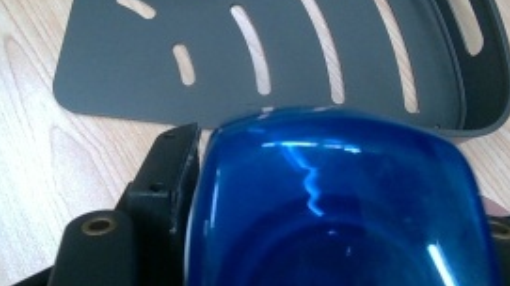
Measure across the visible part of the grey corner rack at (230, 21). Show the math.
Actual size: about 22.1 cm
Opposite edges: (73, 11), (503, 28)
Apparent size = sqrt((503 - 73)^2 + (28 - 11)^2) = 430 px
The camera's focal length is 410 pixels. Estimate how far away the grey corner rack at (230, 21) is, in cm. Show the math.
Depth = focal length * actual size / apparent size = 410 * 22.1 / 430 = 21.1 cm
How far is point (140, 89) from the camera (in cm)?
21.7
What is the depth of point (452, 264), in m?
0.06
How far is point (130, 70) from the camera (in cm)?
22.0
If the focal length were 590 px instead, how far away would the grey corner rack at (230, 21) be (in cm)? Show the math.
Depth = focal length * actual size / apparent size = 590 * 22.1 / 430 = 30.3 cm
